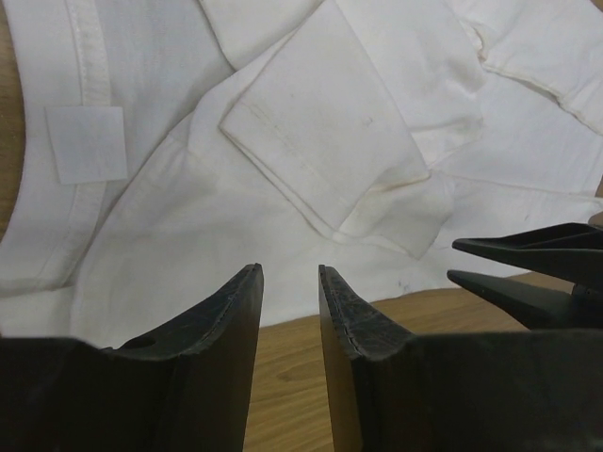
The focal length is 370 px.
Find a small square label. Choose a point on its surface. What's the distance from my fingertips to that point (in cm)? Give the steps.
Where the fingertips would meet: pixel (289, 271), depth ~ 14.9 cm
Small square label: pixel (87, 134), depth ~ 14.7 cm
Forward = object depth - fingertip depth = 14.7 - 14.9 = -0.2 cm
Right of the fingertips ~ -8.2 cm
Down from the fingertips ~ -5.5 cm
Distance = sqrt(forward**2 + right**2 + down**2) = sqrt((-0.2)**2 + (-8.2)**2 + (-5.5)**2) = 9.9 cm
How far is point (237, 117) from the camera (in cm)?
17.3
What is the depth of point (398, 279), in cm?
30.3
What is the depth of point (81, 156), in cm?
14.8
